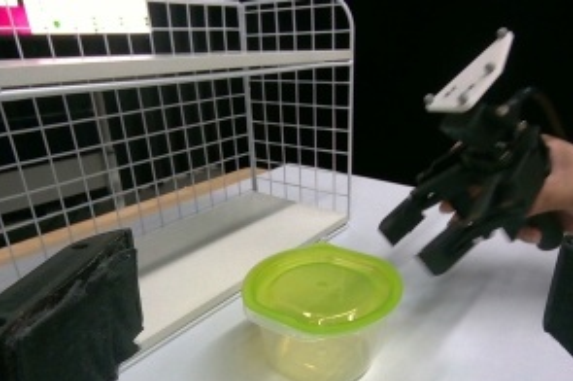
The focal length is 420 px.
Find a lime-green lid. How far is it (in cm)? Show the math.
Position in the image: (323, 300)
Edges: (252, 270), (391, 309)
Span in the image = √((391 - 252)² + (309 - 270)²) = 144 px
Actual span ≈ 10.0 cm
Depth = focal length × actual span / span in the image = 420 × 10.0 / 144 = 29.2 cm
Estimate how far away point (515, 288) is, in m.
0.387
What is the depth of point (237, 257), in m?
0.420
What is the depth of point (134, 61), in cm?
25.0
